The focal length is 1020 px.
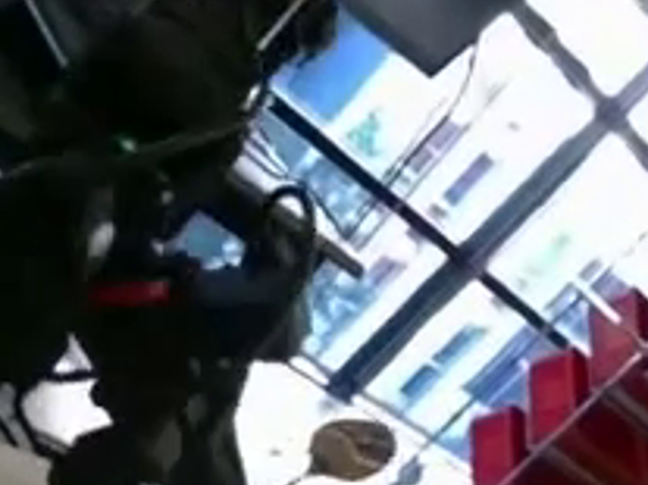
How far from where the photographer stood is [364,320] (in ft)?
14.69

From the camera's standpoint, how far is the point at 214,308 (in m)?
0.47

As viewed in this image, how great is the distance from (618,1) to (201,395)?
401.9 centimetres

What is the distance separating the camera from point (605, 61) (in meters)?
4.27

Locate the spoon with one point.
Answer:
[352,445]

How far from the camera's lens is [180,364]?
0.46 m

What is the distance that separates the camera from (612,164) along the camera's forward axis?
14.496 feet

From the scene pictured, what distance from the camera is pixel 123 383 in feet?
1.52

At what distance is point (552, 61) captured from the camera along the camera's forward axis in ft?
13.94

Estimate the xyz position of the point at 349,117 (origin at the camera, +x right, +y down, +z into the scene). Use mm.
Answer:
(81, -490, 4208)

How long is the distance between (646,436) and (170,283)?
3.86m

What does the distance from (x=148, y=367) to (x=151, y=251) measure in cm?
5.4

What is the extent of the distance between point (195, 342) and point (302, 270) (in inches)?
2.36

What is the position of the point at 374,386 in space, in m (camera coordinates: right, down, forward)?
(0.207, 0.638, 4.495)

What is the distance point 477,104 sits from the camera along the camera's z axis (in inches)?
168.18
